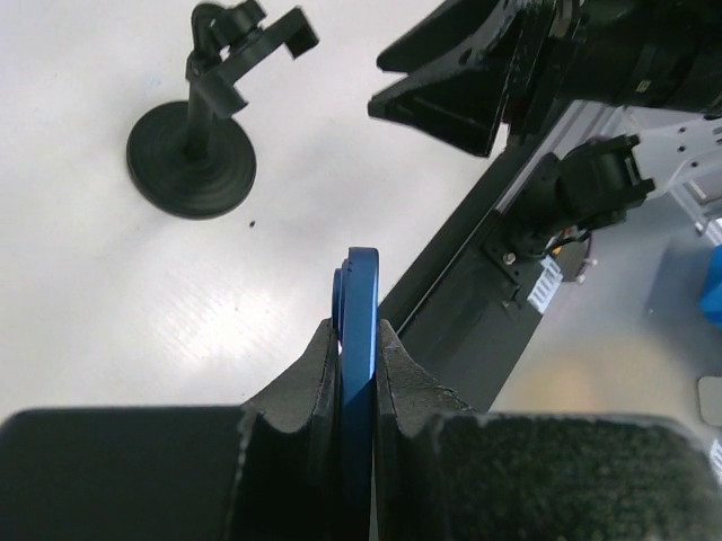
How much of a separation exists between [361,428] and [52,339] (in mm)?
338

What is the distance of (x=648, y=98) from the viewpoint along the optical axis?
0.219m

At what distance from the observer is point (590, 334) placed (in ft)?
1.863

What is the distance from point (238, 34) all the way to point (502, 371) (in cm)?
41.8

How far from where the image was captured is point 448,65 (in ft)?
0.749

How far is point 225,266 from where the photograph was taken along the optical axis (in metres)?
0.402

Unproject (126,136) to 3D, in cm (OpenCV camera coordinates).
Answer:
(-21.0, -12.5, 38.9)

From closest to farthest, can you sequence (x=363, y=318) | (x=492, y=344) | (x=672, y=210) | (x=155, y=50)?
(x=363, y=318) → (x=155, y=50) → (x=492, y=344) → (x=672, y=210)

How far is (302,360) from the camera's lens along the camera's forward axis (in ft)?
0.346

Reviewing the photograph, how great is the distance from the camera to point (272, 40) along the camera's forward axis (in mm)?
231

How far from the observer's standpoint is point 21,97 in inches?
14.23

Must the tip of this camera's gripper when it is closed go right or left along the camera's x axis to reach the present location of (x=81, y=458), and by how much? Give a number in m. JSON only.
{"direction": "left", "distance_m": 0.019}

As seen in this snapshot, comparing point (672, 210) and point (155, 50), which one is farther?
point (672, 210)

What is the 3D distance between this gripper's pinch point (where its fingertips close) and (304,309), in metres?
0.281

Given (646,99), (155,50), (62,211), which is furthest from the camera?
(155,50)

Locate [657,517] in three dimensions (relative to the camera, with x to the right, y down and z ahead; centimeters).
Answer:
(2.0, 1.6, 2.9)

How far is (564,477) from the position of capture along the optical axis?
0.101ft

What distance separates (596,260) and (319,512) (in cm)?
61.0

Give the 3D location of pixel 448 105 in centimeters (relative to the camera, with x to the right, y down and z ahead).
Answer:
(4.8, -9.7, 24.9)

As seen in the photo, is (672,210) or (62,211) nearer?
(62,211)

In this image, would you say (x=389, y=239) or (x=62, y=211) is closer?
(x=62, y=211)

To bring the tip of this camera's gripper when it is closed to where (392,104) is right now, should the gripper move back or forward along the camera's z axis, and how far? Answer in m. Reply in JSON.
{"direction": "forward", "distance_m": 0.112}

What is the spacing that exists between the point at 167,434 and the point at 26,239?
0.401 meters

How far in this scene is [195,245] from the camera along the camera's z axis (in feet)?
1.296

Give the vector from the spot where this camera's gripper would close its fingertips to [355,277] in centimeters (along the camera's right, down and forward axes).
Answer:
(0.0, -1.7, -3.8)

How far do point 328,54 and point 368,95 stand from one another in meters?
0.062

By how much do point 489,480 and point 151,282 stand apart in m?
0.392
